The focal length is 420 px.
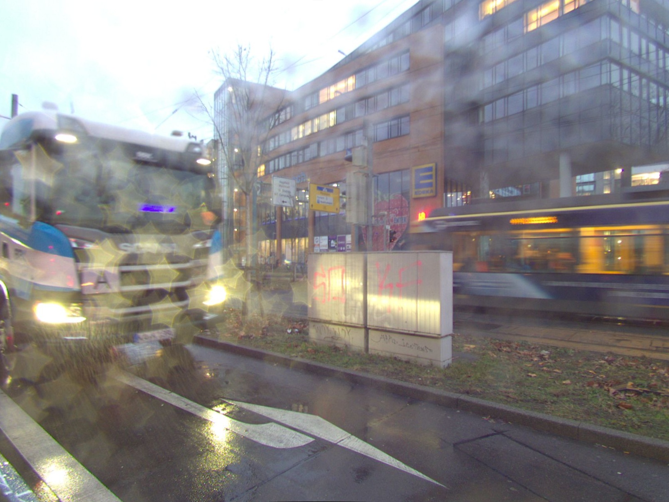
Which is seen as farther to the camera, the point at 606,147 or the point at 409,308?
the point at 606,147

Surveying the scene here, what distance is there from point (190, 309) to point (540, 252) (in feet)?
31.9

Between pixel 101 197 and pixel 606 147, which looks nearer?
pixel 101 197

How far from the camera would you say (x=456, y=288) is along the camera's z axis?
550 centimetres

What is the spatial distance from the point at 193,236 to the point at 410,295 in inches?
121

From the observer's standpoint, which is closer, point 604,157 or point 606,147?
point 606,147

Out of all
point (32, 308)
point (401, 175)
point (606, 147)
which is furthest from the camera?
point (401, 175)

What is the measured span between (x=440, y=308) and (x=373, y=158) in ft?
15.6

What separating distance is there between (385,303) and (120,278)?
3.43 metres

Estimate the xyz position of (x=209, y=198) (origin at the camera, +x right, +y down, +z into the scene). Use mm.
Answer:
(-1908, -775, 6285)

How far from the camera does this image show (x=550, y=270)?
11.5m

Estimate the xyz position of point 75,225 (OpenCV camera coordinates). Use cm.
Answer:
(-289, -27, 456)

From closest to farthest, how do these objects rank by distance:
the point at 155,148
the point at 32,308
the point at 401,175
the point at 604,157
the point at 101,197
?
1. the point at 32,308
2. the point at 155,148
3. the point at 101,197
4. the point at 604,157
5. the point at 401,175

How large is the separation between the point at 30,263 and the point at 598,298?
465 inches

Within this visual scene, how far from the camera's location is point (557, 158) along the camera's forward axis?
35917 mm

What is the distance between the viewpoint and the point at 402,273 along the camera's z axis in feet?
18.5

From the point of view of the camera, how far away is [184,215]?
220 inches

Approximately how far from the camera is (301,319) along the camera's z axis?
10717 mm

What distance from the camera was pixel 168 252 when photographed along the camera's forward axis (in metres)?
5.41

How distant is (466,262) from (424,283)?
818cm

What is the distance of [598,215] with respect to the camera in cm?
1082

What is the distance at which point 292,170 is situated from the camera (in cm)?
5481

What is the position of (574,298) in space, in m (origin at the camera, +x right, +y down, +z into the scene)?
(6.22, 1.20, 11.07)
